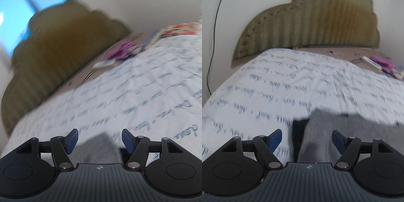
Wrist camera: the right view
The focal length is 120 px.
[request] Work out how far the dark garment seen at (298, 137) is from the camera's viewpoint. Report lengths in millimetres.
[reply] 208 millimetres
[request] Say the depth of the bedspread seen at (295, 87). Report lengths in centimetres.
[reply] 34.1 centimetres
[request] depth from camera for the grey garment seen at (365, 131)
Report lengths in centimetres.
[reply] 23.9 centimetres
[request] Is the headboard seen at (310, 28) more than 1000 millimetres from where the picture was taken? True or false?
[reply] false
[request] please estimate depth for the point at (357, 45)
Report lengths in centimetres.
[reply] 118.2 centimetres
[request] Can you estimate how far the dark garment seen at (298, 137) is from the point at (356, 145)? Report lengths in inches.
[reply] 5.6 inches
